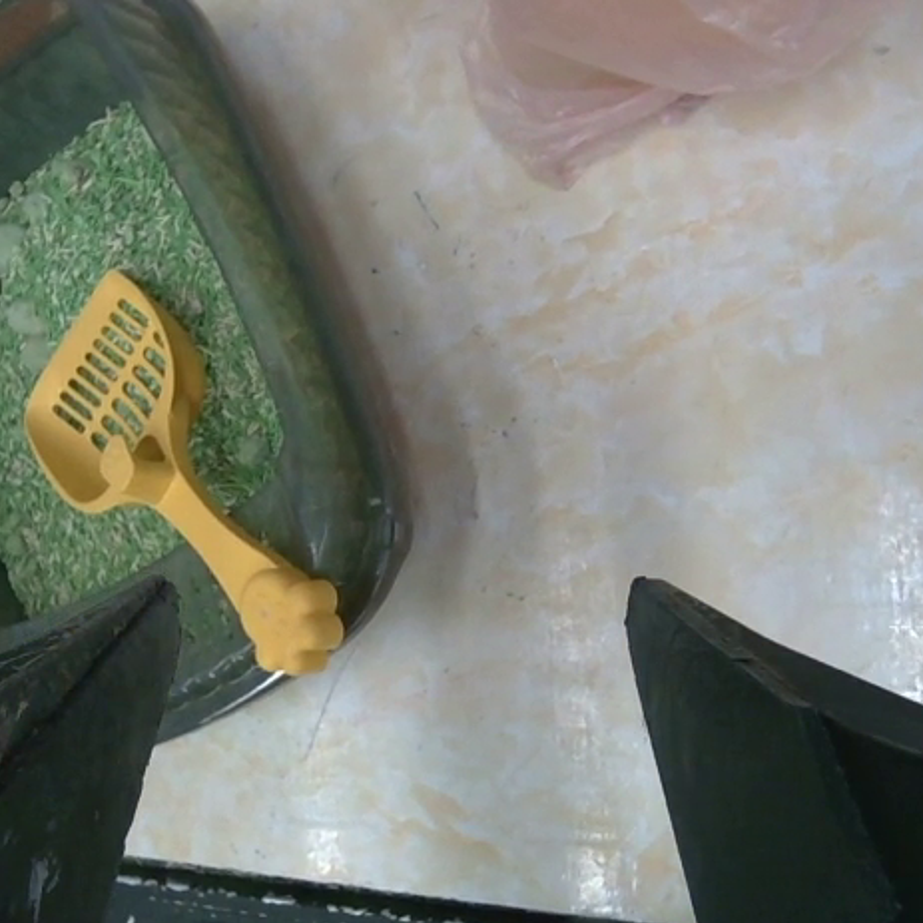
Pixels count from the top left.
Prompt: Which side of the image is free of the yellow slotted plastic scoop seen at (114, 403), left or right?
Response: right

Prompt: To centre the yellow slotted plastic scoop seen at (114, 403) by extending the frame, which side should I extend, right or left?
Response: left

